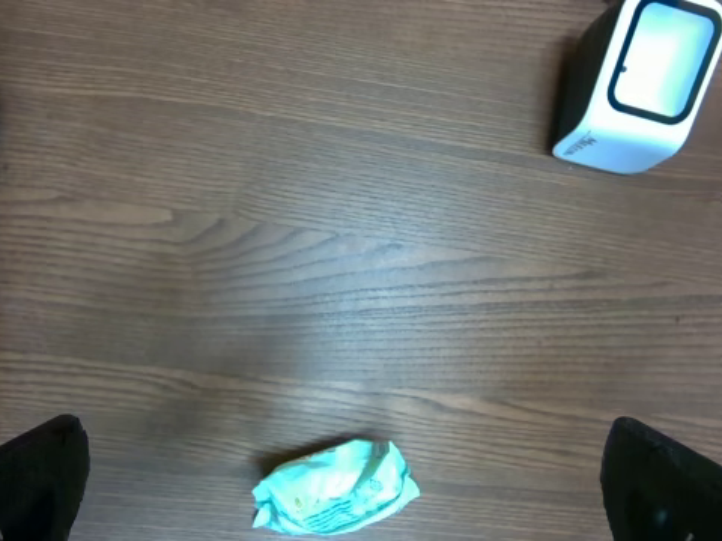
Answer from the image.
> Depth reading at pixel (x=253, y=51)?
40.0 cm
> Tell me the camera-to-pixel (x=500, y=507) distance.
41.3 cm
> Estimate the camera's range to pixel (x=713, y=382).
45.8 cm
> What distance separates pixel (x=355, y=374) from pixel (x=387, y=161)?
18.0 cm
